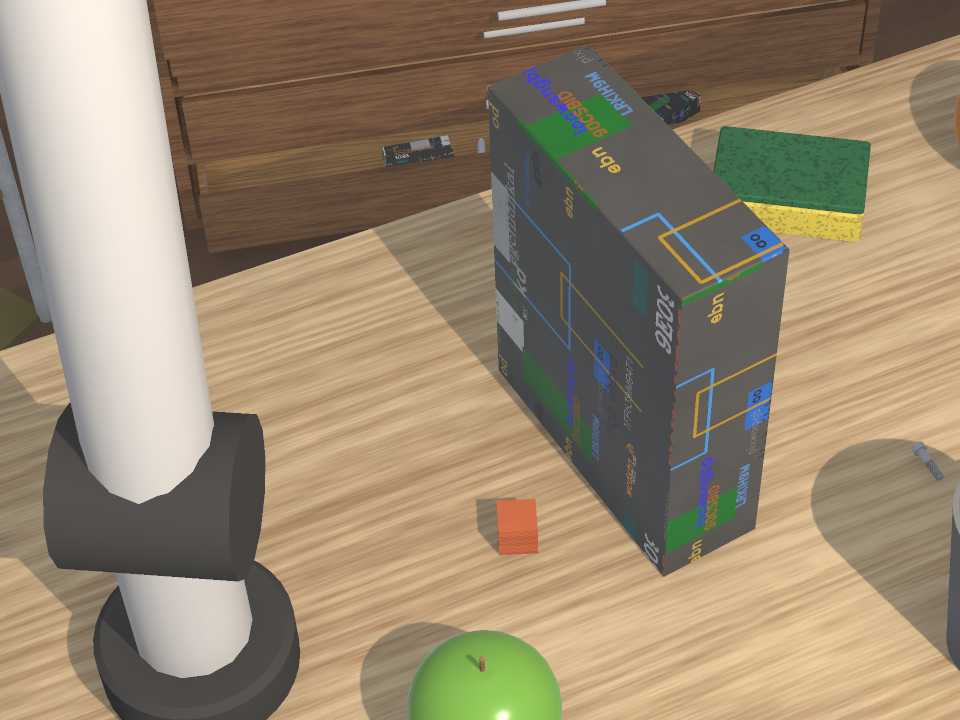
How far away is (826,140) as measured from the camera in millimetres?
1240

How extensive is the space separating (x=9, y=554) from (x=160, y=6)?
1037 millimetres

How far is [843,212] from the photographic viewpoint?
3.955ft

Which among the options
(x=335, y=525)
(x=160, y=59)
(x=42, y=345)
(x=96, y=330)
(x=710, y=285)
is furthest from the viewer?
(x=160, y=59)

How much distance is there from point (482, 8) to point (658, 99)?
57.8cm

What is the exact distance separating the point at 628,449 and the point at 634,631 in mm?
97

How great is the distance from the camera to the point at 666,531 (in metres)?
1.036

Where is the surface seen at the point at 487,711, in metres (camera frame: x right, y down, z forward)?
(0.004, 0.166, 0.944)

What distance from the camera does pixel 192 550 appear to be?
896 millimetres

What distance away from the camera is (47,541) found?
35.55 inches

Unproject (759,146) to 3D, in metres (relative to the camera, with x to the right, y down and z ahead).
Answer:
(0.173, -0.132, 1.238)

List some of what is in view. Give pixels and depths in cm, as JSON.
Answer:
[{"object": "cube", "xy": [517, 527], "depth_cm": 106.7}, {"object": "sponge", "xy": [797, 180], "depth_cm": 121.8}]

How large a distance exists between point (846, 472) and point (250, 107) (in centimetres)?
143.7

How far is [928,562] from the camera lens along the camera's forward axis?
107.0 centimetres

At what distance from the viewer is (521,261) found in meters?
1.059

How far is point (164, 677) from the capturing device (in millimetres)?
997

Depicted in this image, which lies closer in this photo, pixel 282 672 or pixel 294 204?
pixel 282 672

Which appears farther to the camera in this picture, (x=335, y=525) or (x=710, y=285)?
(x=335, y=525)
